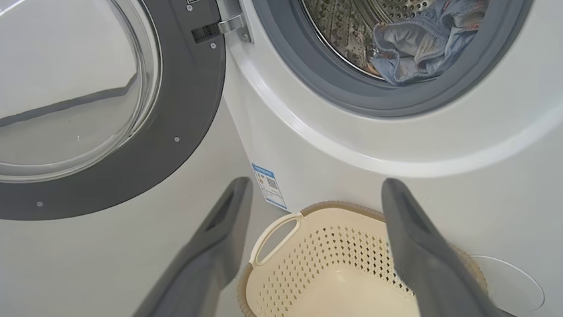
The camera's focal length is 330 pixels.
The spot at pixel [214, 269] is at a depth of 78 mm.
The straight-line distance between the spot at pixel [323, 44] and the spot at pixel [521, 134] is 310 mm.
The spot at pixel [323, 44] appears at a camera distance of 505 mm.
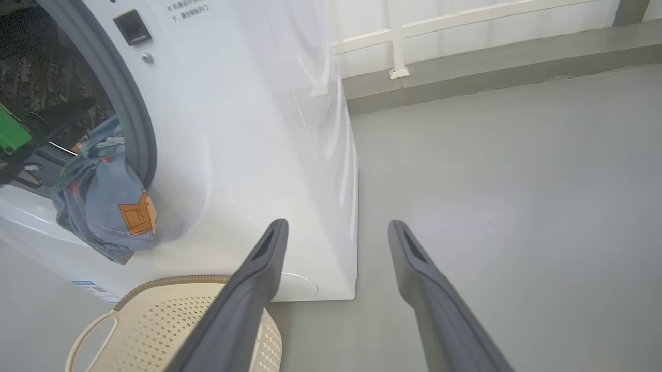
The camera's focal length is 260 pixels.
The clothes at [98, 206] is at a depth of 279 mm.
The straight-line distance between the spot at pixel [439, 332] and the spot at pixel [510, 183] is 672 mm.
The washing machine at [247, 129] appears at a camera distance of 230 mm.
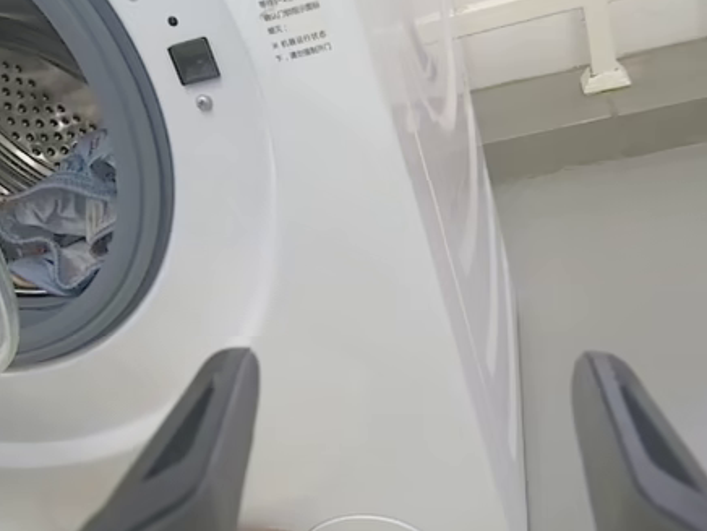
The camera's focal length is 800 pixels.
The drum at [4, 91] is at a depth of 867 mm.
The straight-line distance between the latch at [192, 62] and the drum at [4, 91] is 528 mm.
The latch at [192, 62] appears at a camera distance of 430 mm.
